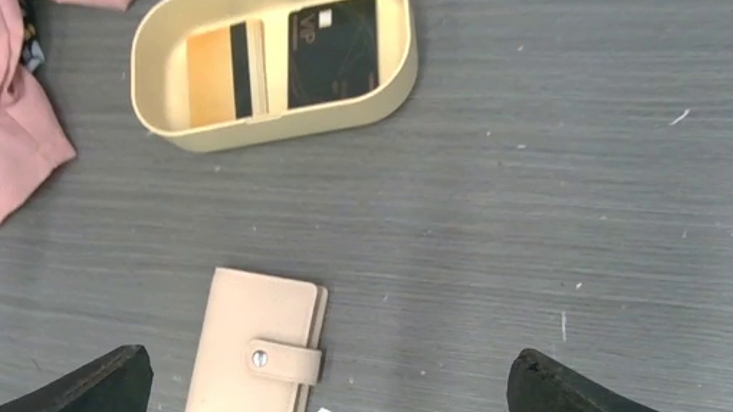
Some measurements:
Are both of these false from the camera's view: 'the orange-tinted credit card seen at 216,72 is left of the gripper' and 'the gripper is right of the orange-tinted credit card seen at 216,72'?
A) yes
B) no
B
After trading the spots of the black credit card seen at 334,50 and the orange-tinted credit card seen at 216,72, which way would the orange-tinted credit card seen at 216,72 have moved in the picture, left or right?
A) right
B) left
A
